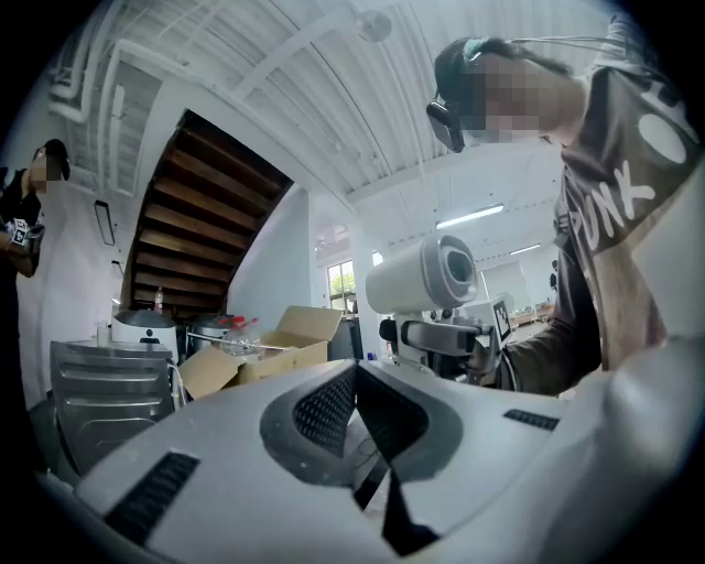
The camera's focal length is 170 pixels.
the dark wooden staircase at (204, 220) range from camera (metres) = 1.38
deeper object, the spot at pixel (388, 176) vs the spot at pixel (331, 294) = spot at pixel (331, 294)
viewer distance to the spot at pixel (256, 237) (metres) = 1.77
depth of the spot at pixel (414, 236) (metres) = 3.35
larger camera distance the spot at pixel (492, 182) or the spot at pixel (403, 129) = spot at pixel (492, 182)
